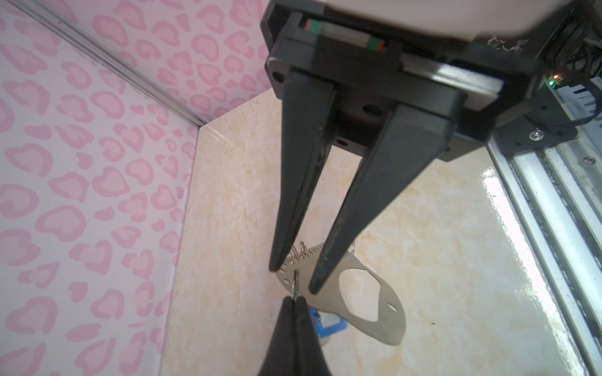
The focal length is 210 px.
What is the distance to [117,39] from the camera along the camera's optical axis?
0.54 m

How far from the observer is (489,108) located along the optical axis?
81 millimetres

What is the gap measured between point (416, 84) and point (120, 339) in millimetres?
686

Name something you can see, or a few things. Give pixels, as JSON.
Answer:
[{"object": "keyring", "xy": [391, 326]}, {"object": "blue key", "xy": [329, 324]}]

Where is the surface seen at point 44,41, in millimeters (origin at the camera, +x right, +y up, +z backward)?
(-553, 307, -470)

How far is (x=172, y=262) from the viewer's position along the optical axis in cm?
60.8

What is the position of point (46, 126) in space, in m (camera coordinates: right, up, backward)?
(-0.520, 0.123, -0.445)

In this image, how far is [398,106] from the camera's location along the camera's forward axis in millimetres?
73

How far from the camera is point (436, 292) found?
0.29 meters

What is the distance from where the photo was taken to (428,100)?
0.07 metres

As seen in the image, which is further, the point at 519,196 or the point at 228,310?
the point at 228,310

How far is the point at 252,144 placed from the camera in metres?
0.58

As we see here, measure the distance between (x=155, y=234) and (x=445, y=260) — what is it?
2.169ft

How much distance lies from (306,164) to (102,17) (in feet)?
2.34

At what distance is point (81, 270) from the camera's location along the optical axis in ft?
1.46

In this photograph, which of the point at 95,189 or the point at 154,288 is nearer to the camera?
the point at 95,189

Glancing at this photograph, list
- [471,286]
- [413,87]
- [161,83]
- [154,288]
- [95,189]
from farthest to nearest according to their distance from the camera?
[161,83], [154,288], [95,189], [471,286], [413,87]

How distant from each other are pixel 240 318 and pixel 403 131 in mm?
470
